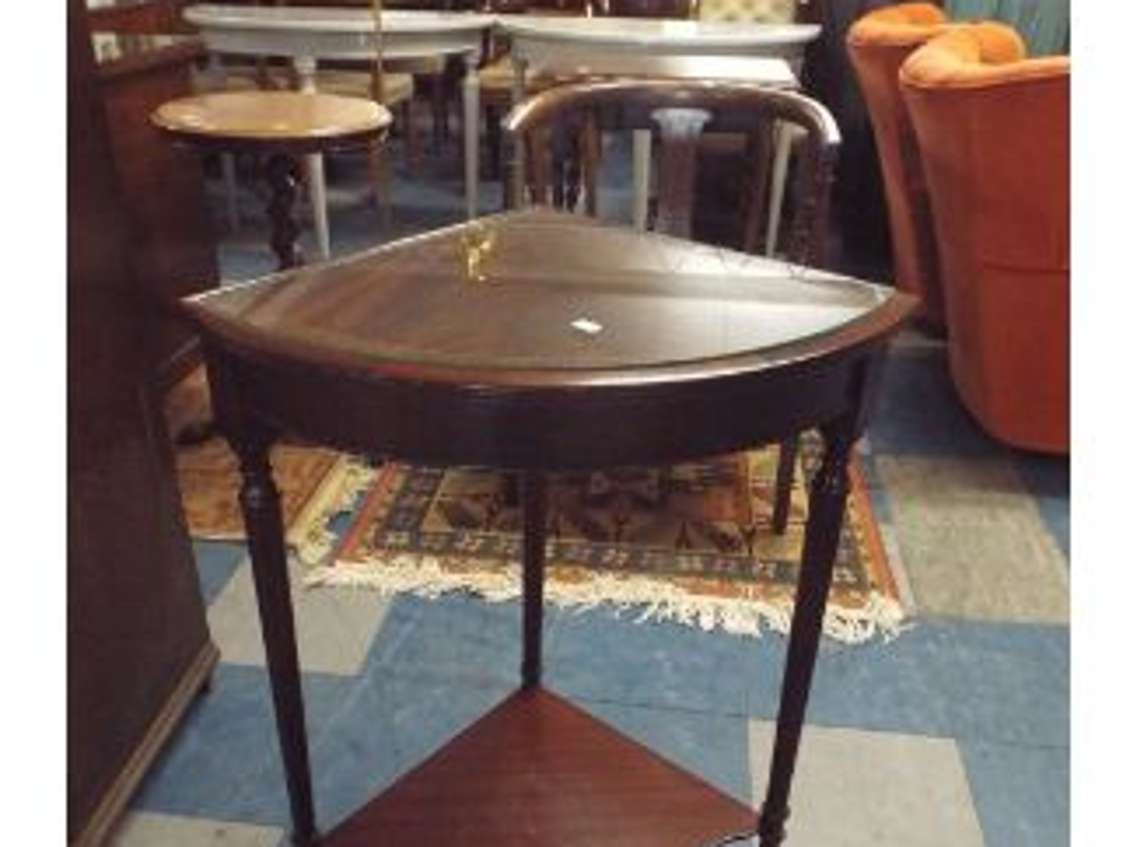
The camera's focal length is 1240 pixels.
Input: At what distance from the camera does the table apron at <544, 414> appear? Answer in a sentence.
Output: The table apron at <544, 414> lies at roughly 1.074 m from the camera.
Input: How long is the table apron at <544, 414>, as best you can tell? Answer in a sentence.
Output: Taking its longest dimension, the table apron at <544, 414> measures about 0.551 m.
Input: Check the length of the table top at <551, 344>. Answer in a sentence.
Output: In the real world, the longest dimension of the table top at <551, 344> is about 0.634 m.
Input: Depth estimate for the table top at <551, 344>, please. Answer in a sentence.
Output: The table top at <551, 344> has a depth from the camera of 1.123 m.
